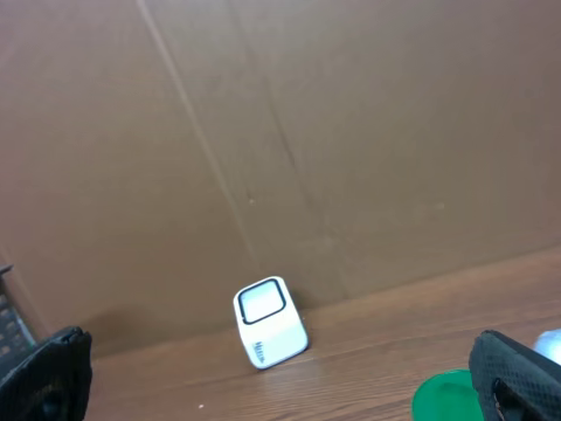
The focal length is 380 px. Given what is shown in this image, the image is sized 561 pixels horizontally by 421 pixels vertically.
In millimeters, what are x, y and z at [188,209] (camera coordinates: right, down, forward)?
(-172, -1, 718)

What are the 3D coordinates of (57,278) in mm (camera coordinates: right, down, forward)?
(-510, 157, 879)

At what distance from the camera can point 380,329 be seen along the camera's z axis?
0.536 m

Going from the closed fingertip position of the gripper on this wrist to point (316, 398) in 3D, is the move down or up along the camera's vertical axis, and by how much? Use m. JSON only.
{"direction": "down", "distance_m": 0.190}

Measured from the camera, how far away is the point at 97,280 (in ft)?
2.760

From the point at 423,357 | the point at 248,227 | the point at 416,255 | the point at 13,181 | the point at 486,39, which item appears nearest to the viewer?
the point at 423,357

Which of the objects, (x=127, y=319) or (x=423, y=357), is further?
(x=127, y=319)

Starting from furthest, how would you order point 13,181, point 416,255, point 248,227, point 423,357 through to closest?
point 13,181
point 248,227
point 416,255
point 423,357

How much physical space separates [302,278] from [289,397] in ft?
0.790

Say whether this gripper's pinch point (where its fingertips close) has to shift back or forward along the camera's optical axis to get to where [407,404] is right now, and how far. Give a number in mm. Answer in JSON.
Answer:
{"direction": "forward", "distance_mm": 291}

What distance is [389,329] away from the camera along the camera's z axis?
1.727 ft

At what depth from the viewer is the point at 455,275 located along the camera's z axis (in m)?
0.585

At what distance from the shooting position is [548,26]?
0.476 meters

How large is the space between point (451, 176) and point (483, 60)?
0.165 metres

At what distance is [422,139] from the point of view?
1.840 feet

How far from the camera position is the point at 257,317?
1.890ft

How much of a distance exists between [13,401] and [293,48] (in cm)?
58.7

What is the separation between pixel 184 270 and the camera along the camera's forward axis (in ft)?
2.499

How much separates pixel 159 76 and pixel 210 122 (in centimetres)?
12.1

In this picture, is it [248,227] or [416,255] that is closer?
[416,255]

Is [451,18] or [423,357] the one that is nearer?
[423,357]

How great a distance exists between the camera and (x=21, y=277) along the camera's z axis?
0.917m

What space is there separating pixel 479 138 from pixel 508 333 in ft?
0.893

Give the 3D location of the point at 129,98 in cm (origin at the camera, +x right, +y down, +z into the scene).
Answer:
(-27.3, -20.2, 69.0)

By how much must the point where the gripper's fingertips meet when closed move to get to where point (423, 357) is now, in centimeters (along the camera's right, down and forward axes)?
(16.7, 13.9, 34.7)

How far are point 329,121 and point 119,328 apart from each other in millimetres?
652

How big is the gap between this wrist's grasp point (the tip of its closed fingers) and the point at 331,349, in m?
0.478
